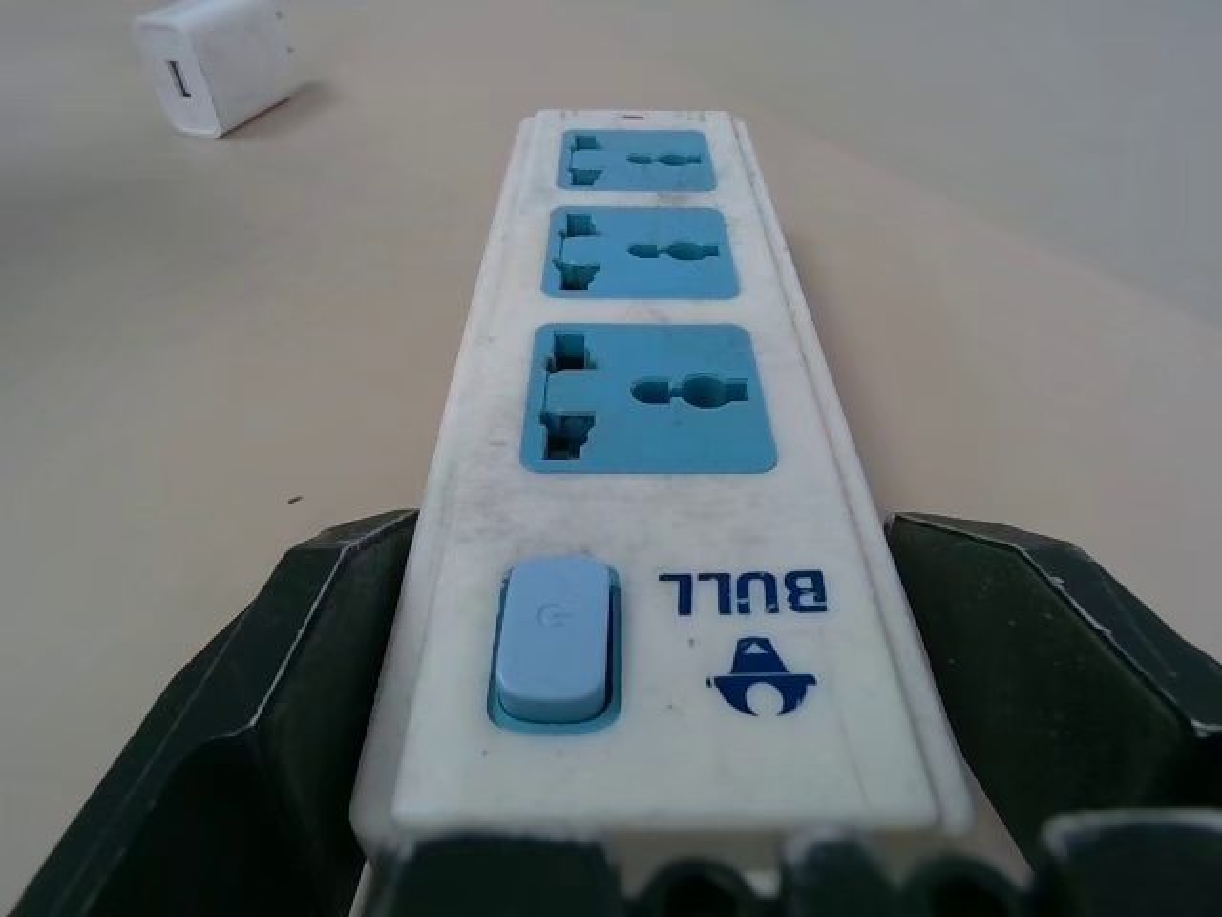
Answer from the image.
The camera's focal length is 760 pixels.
estimated width of the blue switch: 1.0 centimeters.
straight-line distance the blue switch to the white charger: 22.7 centimeters.
the blue switch estimated length: 1.6 centimeters.
the blue switch range from camera: 6.9 centimeters.
